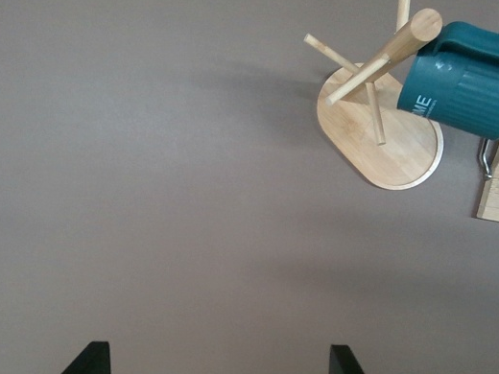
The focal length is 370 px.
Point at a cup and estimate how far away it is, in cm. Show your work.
Position in the image: (470, 78)
Edge pixels: (455, 128), (491, 31)
Apparent size = sqrt((491 - 455)**2 + (128 - 31)**2) = 103 px
Actual size ~ 8.5 cm
Distance from the camera = focal length * actual size / apparent size = 370 * 8.5 / 103 = 30.5 cm
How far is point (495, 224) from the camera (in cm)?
59.7
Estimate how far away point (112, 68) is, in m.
0.59
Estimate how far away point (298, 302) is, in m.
0.64
